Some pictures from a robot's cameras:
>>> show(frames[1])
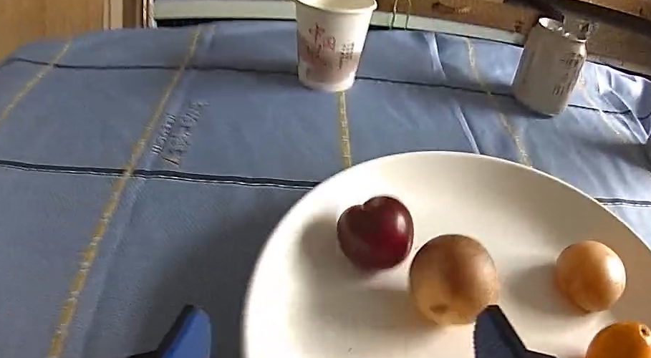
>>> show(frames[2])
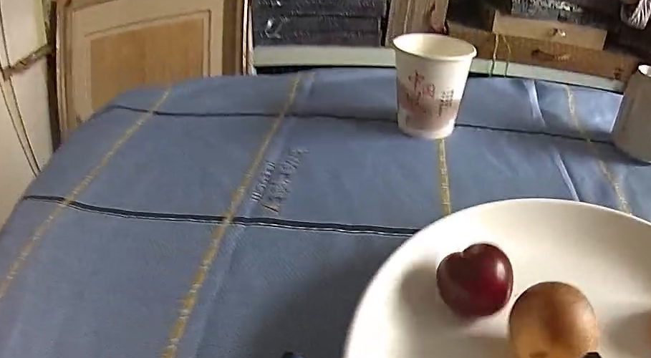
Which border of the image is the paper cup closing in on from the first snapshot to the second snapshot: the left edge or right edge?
Right edge

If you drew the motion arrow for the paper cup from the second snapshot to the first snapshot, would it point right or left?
Left

